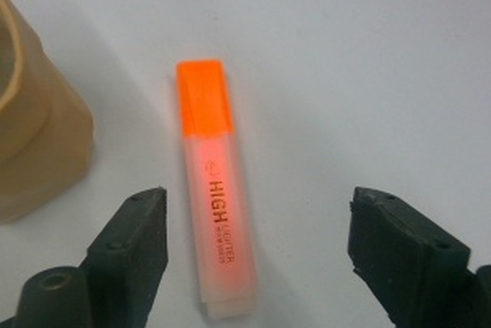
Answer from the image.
> What is the length of the orange highlighter at its widest or tallest, whichever is longer? Say it as you would aloud.
Twelve centimetres.
> the depth at the orange highlighter? Say it as you would aloud.
Fifteen centimetres.
> Tell me if the orange highlighter is wider than 1.2 centimetres.
Yes.
